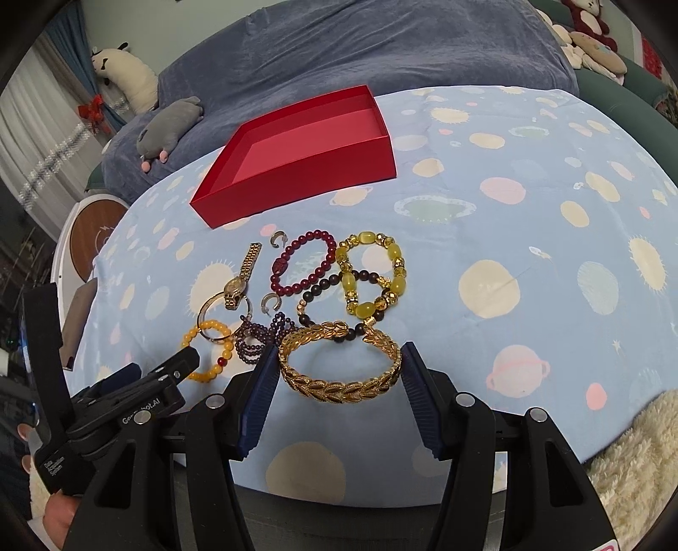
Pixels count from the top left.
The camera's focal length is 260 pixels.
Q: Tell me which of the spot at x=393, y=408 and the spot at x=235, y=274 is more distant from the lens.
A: The spot at x=235, y=274.
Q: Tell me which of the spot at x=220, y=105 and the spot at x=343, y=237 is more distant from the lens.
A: The spot at x=220, y=105.
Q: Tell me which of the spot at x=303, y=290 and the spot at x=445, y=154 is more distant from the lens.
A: The spot at x=445, y=154.
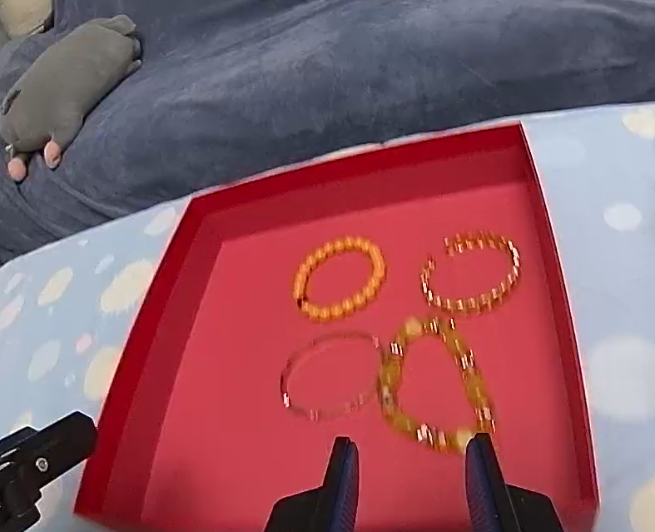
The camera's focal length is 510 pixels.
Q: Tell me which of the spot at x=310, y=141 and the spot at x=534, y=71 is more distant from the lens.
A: The spot at x=310, y=141.
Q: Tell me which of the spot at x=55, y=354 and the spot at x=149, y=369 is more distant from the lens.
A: The spot at x=55, y=354.
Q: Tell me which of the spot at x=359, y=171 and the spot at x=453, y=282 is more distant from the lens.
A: The spot at x=359, y=171.
